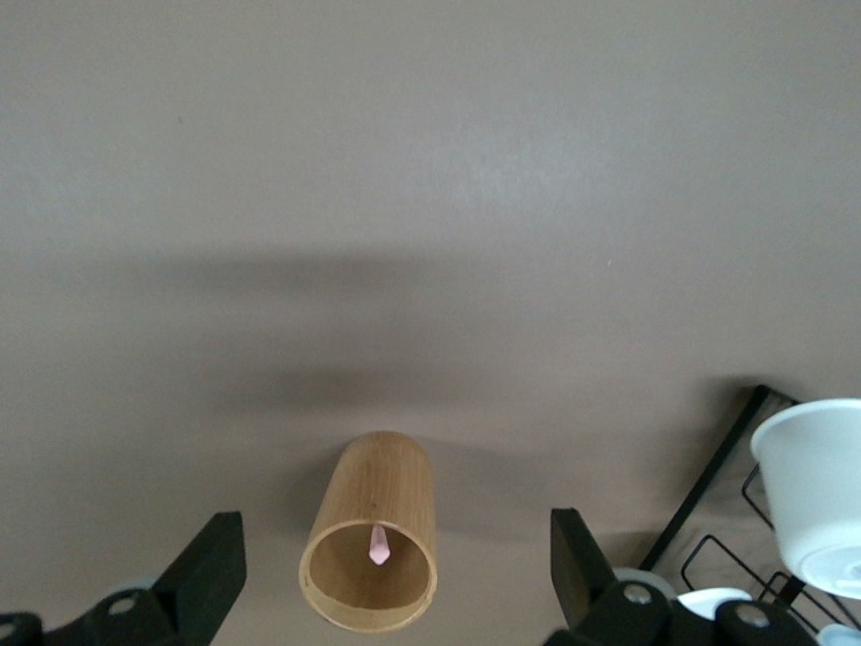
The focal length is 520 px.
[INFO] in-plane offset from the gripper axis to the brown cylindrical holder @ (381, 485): Left by 2.2 cm, down by 6.5 cm.
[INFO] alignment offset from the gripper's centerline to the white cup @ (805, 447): Right by 23.8 cm, down by 3.2 cm.
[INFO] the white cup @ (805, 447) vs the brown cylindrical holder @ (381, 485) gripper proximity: The brown cylindrical holder.
